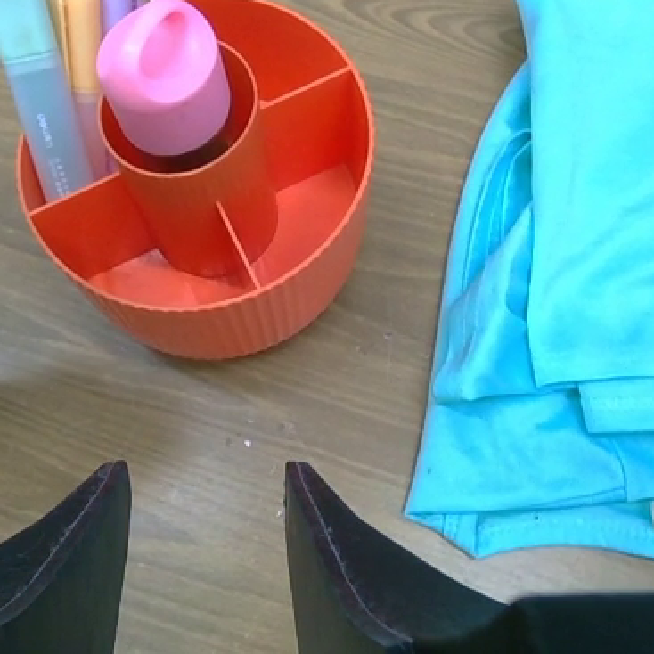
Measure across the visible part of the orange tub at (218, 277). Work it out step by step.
True span ≈ 14.3 cm
Opposite edges: (89, 296), (354, 68)
Apparent span = sqrt((354 - 89)^2 + (296 - 68)^2) = 350 px
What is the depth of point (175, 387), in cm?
36.2
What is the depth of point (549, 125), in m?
0.334
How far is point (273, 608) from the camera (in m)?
0.328
